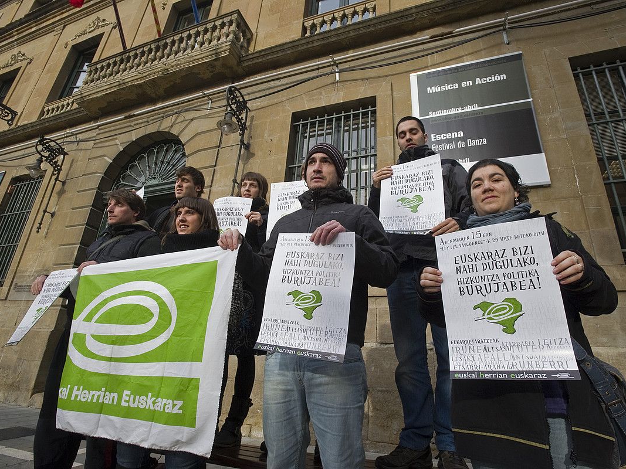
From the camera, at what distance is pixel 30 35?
1169cm

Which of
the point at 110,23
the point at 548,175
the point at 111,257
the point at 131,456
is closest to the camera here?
the point at 131,456

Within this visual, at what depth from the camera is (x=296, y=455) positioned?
1522mm

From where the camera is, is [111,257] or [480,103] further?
[480,103]

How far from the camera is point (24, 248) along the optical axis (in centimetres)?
755

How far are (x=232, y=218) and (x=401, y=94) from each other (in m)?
3.71

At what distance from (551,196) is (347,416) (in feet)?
13.2

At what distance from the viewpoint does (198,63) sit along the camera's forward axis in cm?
686

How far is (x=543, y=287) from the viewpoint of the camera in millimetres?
1278

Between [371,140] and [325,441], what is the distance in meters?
4.80

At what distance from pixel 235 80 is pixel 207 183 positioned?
2.49m

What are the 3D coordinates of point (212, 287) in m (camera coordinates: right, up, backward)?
(-0.60, -0.32, -2.05)

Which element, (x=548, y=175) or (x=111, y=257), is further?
(x=548, y=175)

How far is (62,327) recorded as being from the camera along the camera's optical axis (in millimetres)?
6265

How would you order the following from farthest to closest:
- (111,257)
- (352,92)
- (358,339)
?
(352,92) → (111,257) → (358,339)

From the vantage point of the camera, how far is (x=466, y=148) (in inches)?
183

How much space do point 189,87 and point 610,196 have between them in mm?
7666

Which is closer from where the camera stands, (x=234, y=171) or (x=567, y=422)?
(x=567, y=422)

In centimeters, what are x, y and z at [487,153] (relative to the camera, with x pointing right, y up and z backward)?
(236, 109, -452)

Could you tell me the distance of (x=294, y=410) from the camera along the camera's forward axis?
1.55 m

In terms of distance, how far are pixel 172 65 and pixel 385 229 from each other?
6756 millimetres

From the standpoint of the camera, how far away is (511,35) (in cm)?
522

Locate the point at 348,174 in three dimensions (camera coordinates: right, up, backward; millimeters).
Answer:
(579, 963, -5415)
